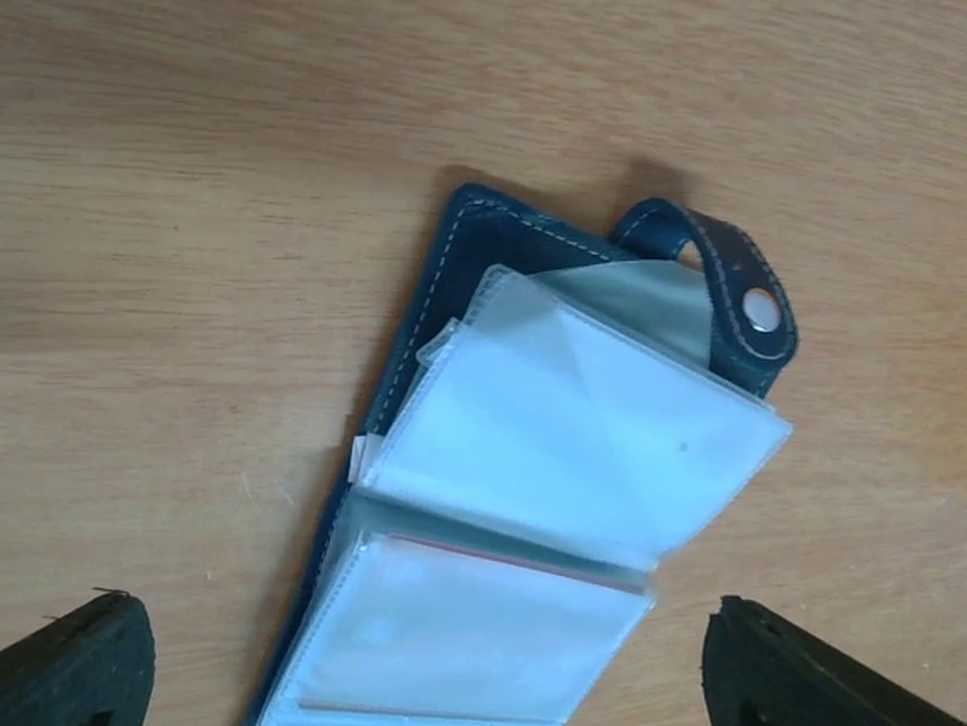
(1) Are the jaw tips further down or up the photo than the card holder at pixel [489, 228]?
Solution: down
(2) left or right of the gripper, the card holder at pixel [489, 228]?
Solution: right
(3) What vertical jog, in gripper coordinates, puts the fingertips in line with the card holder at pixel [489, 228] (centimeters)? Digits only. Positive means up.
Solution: 4.4
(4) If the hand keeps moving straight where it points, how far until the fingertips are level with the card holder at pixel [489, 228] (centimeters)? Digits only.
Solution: 7.1
